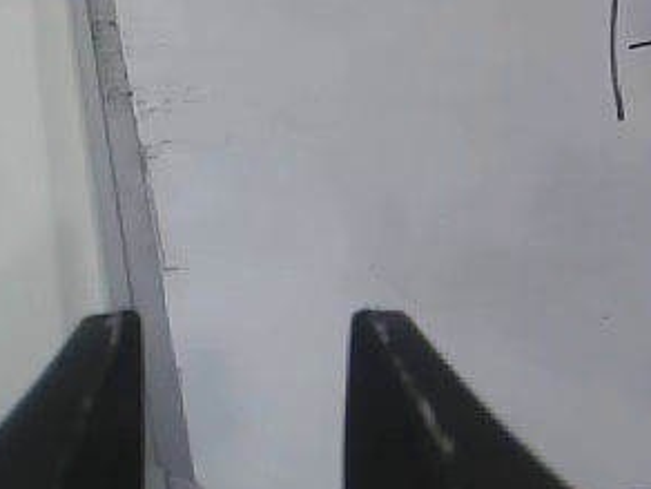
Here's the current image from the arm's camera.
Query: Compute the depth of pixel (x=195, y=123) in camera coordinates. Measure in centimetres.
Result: Approx. 39.7 cm.
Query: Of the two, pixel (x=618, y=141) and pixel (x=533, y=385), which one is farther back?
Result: Pixel (x=618, y=141).
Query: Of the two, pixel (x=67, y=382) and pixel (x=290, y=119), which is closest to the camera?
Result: Pixel (x=67, y=382).
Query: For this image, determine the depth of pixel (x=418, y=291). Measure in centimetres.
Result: Approx. 37.3 cm.
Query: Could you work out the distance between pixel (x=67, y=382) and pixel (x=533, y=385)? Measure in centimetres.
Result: Approx. 28.0 cm.
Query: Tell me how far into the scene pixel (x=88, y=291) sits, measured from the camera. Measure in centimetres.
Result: Approx. 36.0 cm.
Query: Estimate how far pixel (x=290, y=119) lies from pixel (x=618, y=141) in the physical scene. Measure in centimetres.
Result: Approx. 12.2 cm.
